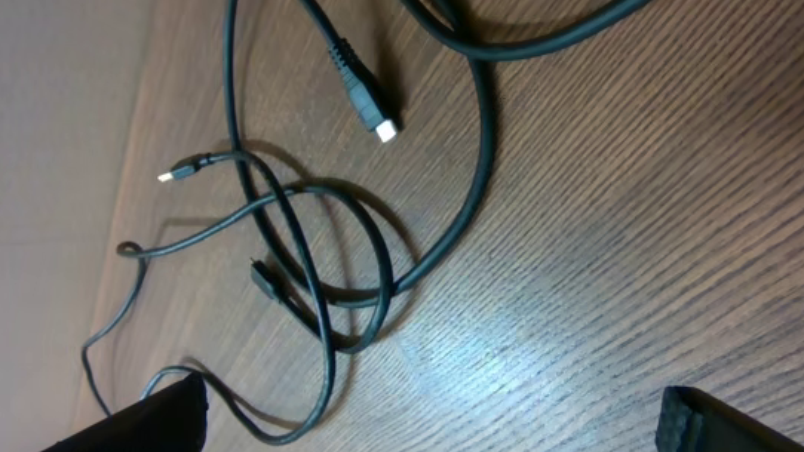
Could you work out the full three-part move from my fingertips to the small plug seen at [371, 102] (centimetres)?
Left by 2.9 centimetres; up by 3.7 centimetres; forward by 13.2 centimetres
